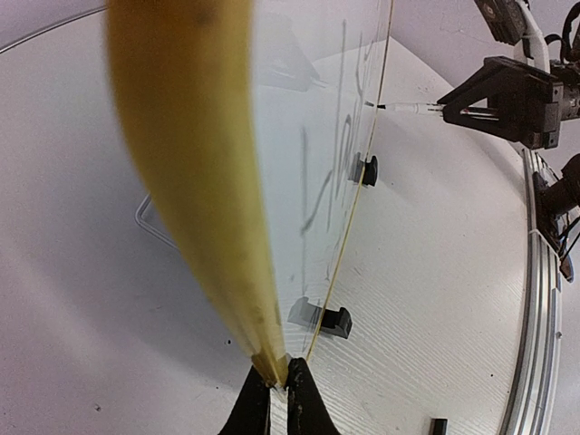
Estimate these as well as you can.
Is pixel (439, 287) nearer the camera than pixel (36, 319), or is it the reverse?
Answer: pixel (36, 319)
Compared to pixel (153, 320), how much farther from the lens is pixel (70, 107)?
Answer: 5.1 cm
Tell which is farther away: pixel (478, 291) or pixel (522, 190).
Answer: pixel (522, 190)
what depth is pixel (488, 76) at
Answer: 21.1 cm
